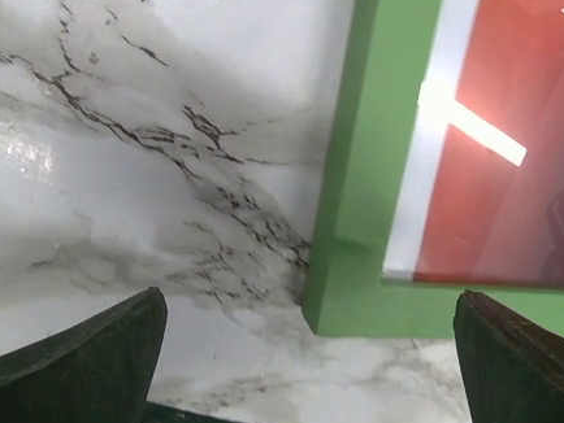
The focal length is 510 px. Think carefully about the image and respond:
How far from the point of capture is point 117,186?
0.545 feet

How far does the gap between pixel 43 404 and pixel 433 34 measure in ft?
0.463

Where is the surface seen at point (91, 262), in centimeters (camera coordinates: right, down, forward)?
(-6.2, 1.7, 17.1)

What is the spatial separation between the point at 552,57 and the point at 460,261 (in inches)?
3.18

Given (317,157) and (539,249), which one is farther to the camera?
(539,249)

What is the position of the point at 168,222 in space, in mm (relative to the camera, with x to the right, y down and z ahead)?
(-37, 4, 172)

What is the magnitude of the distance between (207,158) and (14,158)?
5.5 centimetres

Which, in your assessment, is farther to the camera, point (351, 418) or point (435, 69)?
point (351, 418)

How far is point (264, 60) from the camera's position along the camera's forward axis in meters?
0.164

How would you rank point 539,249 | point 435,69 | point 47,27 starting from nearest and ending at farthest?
1. point 47,27
2. point 435,69
3. point 539,249

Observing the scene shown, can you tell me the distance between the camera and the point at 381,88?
0.158 m

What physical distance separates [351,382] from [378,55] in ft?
0.424

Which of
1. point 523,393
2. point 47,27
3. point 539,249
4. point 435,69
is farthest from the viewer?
point 539,249

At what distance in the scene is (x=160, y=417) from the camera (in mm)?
194

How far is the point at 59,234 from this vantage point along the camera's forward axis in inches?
6.57

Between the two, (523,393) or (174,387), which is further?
(174,387)

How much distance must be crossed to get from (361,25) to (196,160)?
0.220 ft

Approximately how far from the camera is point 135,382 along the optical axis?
0.425 ft

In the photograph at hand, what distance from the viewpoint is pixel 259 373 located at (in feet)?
0.643

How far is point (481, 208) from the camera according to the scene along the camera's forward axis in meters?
0.187

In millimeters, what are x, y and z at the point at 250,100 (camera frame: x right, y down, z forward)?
(-10, -35, 166)

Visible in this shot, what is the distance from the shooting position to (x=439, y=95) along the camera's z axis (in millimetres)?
174

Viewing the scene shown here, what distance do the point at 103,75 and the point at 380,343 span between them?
13.9 centimetres
